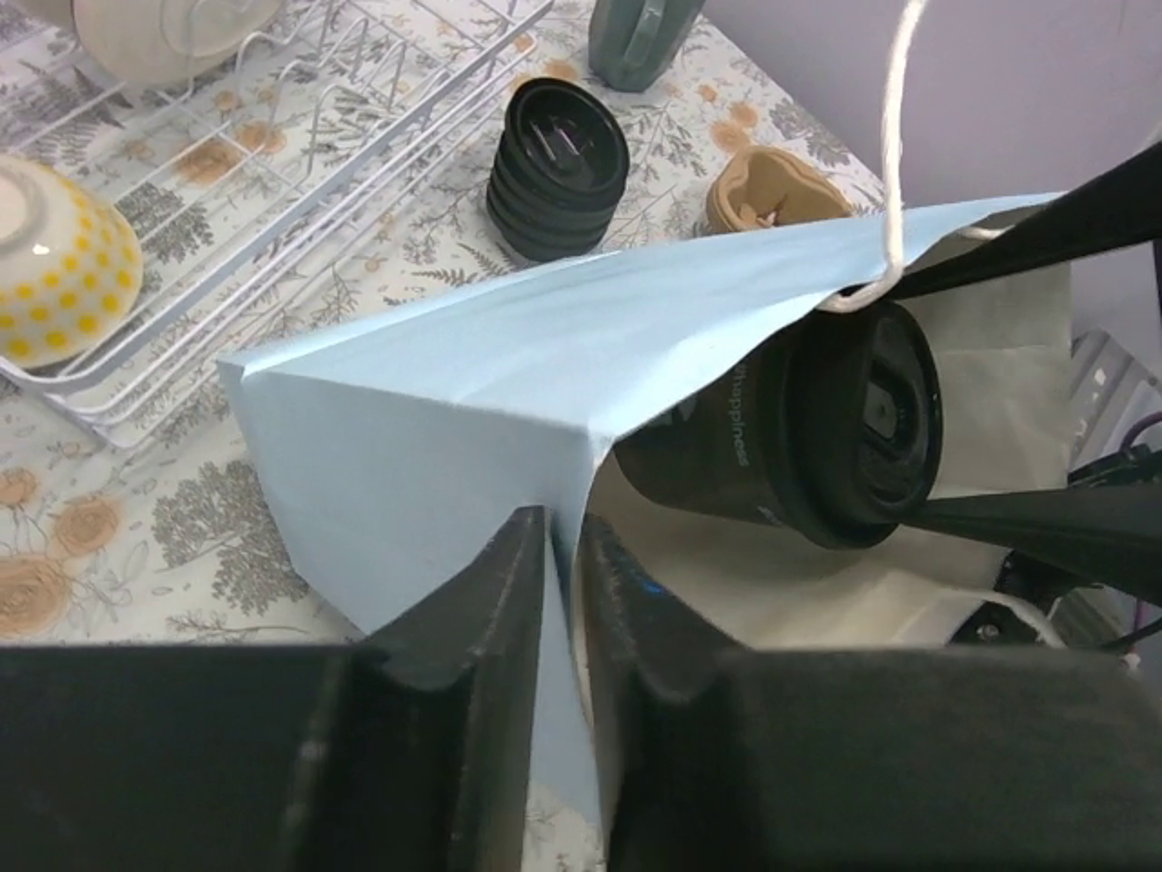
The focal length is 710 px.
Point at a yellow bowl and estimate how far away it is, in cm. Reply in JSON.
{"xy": [69, 253], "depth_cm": 34.9}
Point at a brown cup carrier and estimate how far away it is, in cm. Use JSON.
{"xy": [765, 189], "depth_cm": 55.2}
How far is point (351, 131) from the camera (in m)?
0.510
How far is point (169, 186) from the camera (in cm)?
44.8
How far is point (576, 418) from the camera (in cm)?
13.1
